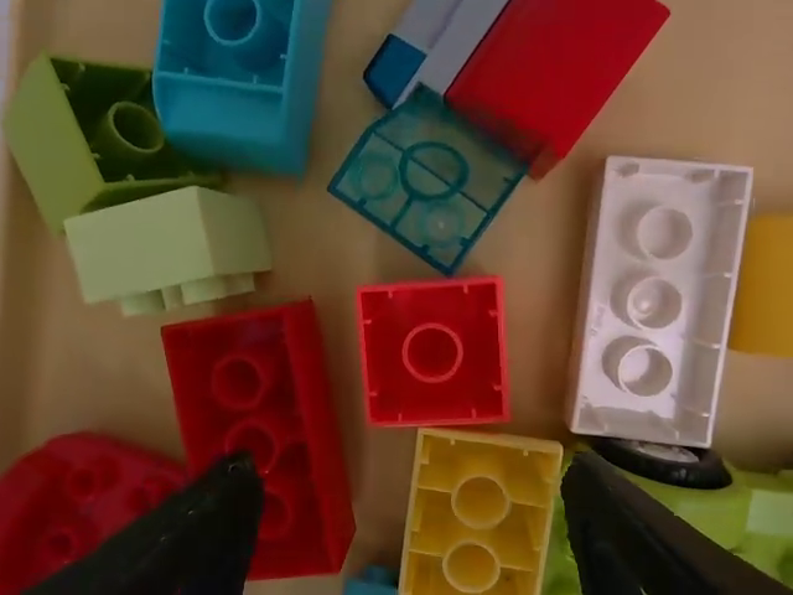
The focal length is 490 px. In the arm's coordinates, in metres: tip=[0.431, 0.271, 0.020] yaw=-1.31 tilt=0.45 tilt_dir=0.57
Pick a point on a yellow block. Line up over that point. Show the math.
Yellow block: pixel (483, 490)
Going straight down, the gripper lands at: (420, 447)
Gap right in the picture ≈ 0.015 m
Gap up in the picture ≈ -0.010 m
Picture right, in the arm's axes = (cos(yaw), sin(yaw)) = (cos(-1.31), sin(-1.31)) = (0.258, -0.966)
Picture up, in the arm's axes = (-sin(yaw), cos(yaw)) = (0.966, 0.258)
Move = gap right × picture right + gap up × picture up = 0.015 × (0.258, -0.966) + (-0.010) × (0.966, 0.258) = (-0.006, -0.017) m
New position = tip + move = (0.431, 0.271) + (-0.006, -0.017) = (0.425, 0.254) m
Distance to move = √((-0.006)² + (-0.017)²) = 0.018 m
Lined up before the move (within 0.02 m)? 0.018 < 0.02, so yes
